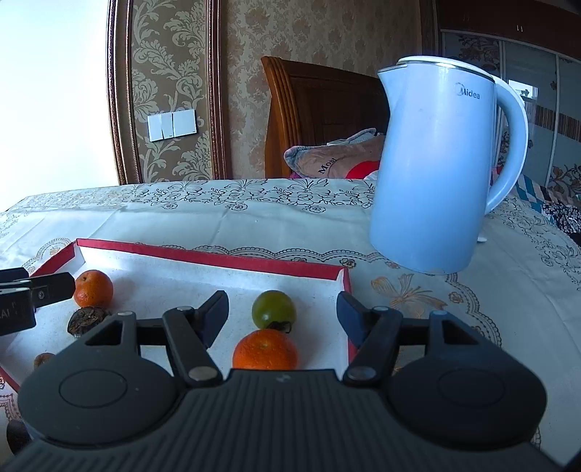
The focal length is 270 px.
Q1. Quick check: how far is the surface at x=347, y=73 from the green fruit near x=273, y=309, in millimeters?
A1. Best guess: 1530 mm.

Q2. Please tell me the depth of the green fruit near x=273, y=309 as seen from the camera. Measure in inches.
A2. Roughly 7.5 in from the viewpoint.

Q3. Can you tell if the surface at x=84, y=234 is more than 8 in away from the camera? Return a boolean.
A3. true

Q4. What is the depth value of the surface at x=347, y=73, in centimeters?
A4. 133.0 cm from the camera.

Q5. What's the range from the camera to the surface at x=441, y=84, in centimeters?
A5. Approximately 20.0 cm.

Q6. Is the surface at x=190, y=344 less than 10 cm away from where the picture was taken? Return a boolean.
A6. true

